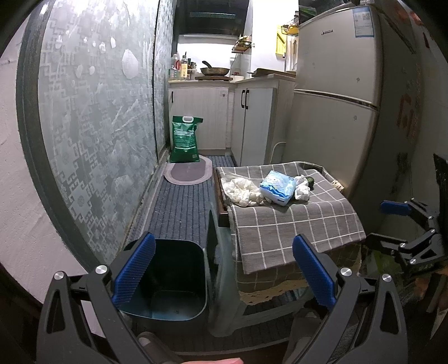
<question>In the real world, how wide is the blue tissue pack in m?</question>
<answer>0.059 m</answer>
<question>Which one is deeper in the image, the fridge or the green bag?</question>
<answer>The green bag</answer>
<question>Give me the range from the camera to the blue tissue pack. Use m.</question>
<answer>0.290 m</answer>
